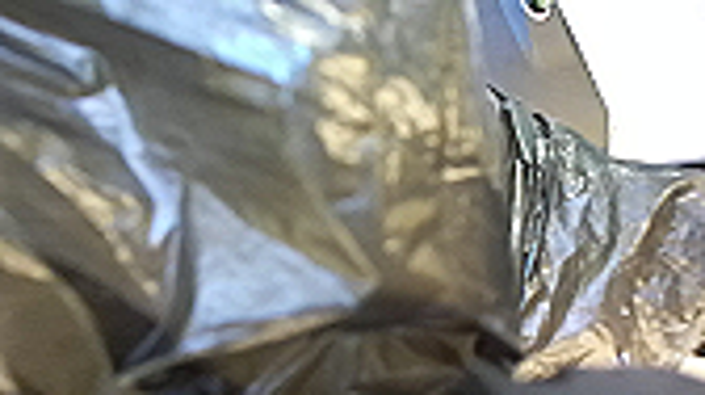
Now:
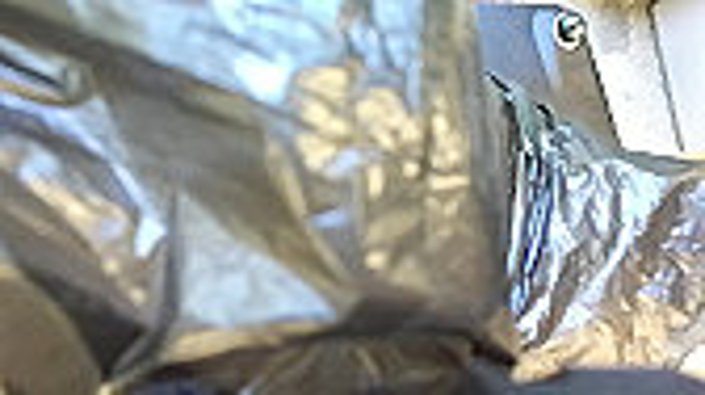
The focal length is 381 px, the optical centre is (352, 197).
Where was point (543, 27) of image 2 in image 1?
[511, 1]
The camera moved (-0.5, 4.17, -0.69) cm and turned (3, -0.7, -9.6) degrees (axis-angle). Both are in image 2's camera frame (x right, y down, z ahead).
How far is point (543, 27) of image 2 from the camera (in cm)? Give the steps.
Match in image 1: (511, 1)
Lens distortion: small
With the camera's turn undone = (511, 1) rotated by (-3, 0.7, 9.6) degrees = (541, 53)
Shift in y = 53 - 27 = 26 px
Pixels from centre = 53 - 197 = -144 px
Depth = (focal length * move down - pixels from centre * move ahead) / shift = (381 * 4.17 - (-144) * (-0.69)) / 26 = (1588.77 - 99.36) / 26 = 1489.41 / 26 = 57.3 cm
